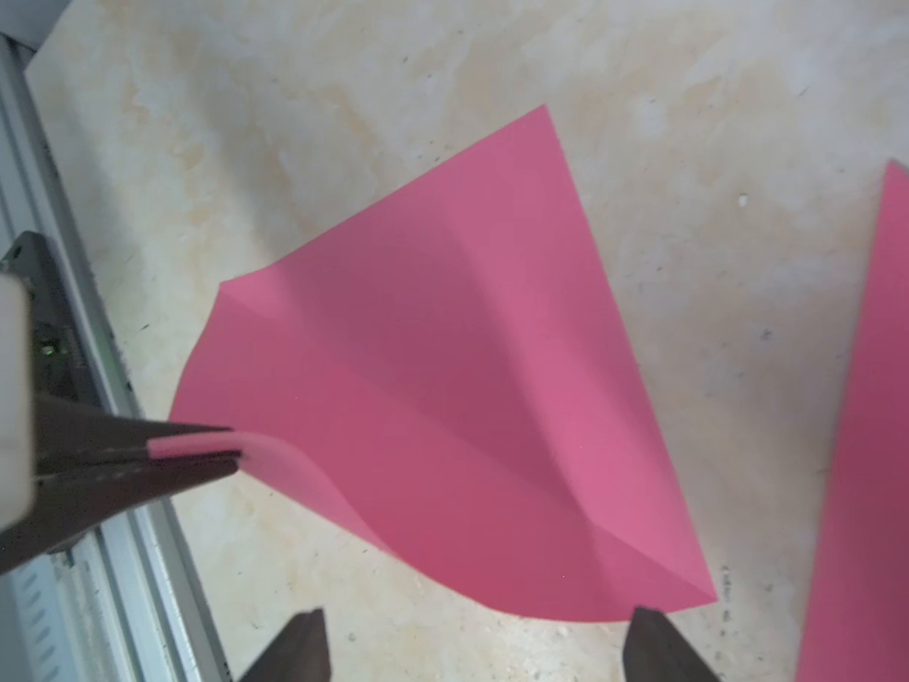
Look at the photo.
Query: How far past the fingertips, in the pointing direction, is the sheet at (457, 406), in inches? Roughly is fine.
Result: 4 in
